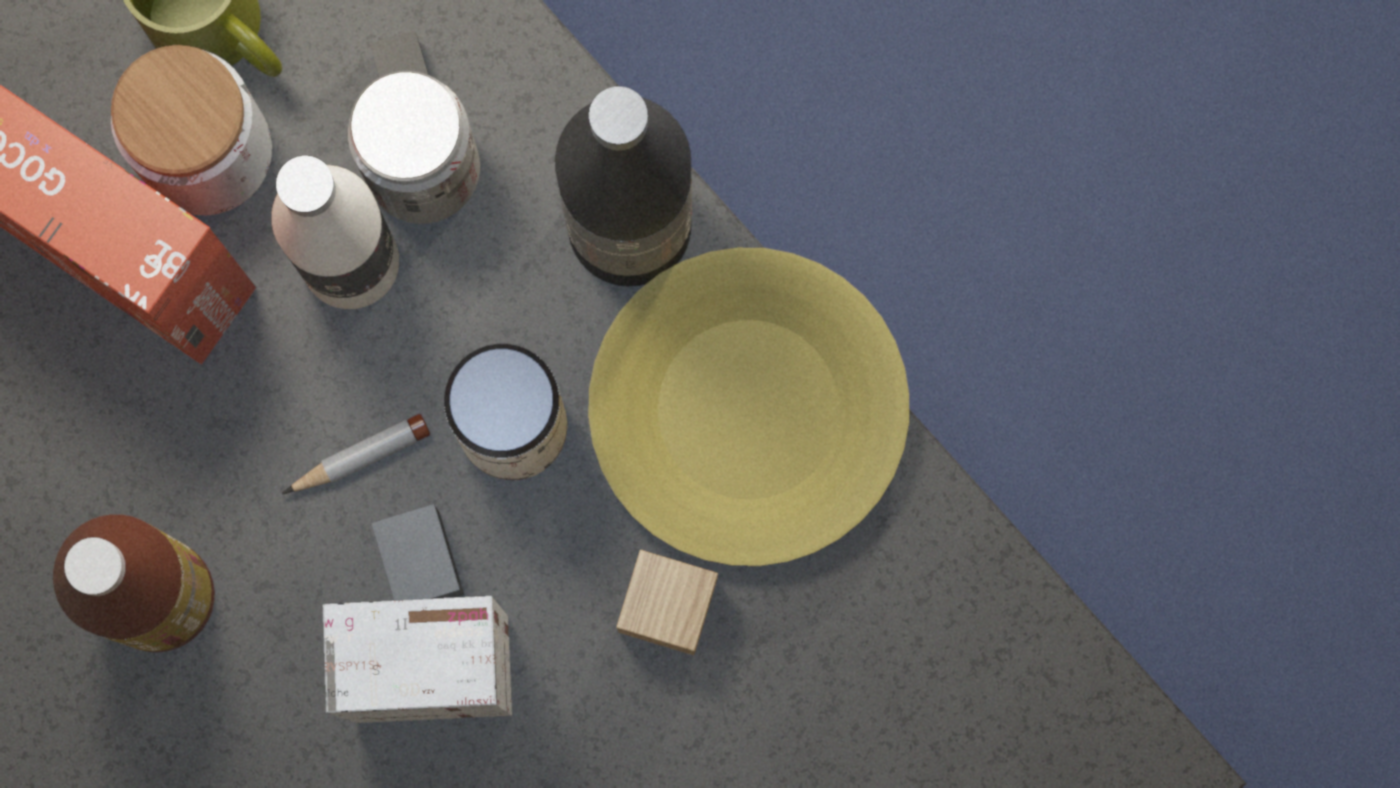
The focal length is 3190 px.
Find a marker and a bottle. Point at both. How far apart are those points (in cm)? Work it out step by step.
Marker: pixel (364, 453), depth ≈ 192.0 cm
Bottle: pixel (334, 233), depth ≈ 178.0 cm
Gap in the image plane ≈ 12.5 cm
Depth gap = 192.0 - 178.0 = 14.0 cm
Straight-line distance = √(gap in the image plane² + depth gap²) = √(12.5² + 14.0²) = 18.8 cm
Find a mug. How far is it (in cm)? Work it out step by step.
Position in the image: (212, 34)
Opposite edges: (126, 4), (258, 37)
Apparent size = √((258 - 126)² + (37 - 4)²) = 136 px
Physical size ≈ 8.3 cm
Depth = focal length × physical size / apparent size = 3190 × 8.3 / 136 = 194.7 cm
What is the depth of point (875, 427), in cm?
192.3
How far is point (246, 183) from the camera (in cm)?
192.1
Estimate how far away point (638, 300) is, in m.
1.926
